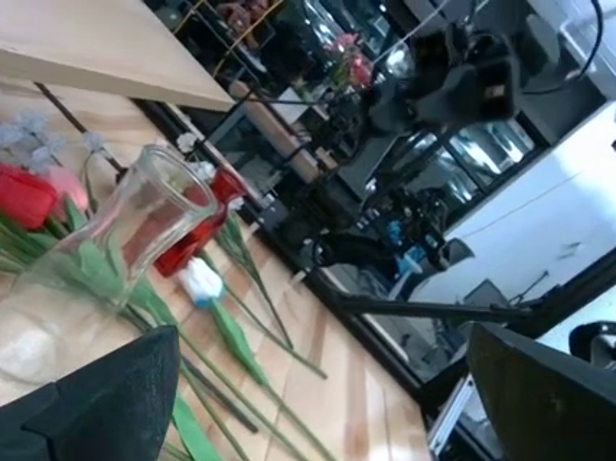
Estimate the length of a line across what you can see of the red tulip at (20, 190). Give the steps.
Actual size ~ 3.1 cm
Endpoints: (6, 213), (31, 175)
Apparent size = sqrt((31 - 6)**2 + (213 - 175)**2) = 45 px
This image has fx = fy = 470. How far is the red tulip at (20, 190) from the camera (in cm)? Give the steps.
Depth = focal length * actual size / apparent size = 470 * 3.1 / 45 = 32.4 cm
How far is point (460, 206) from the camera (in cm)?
492.0
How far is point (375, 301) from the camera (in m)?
0.784
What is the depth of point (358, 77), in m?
2.461
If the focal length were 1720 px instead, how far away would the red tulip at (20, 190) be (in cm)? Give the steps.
Depth = focal length * actual size / apparent size = 1720 * 3.1 / 45 = 118.5 cm
